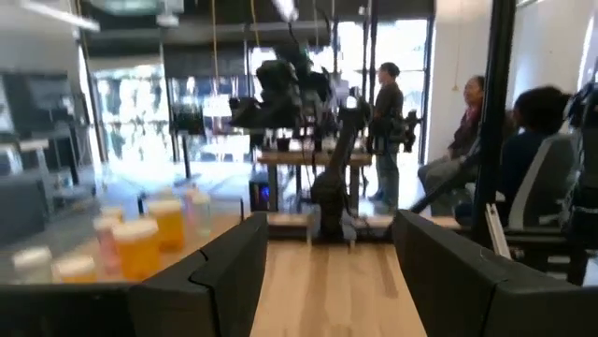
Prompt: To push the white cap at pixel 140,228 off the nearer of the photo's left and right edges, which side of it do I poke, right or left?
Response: right

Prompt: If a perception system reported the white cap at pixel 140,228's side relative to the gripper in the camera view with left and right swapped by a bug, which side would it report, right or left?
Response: right

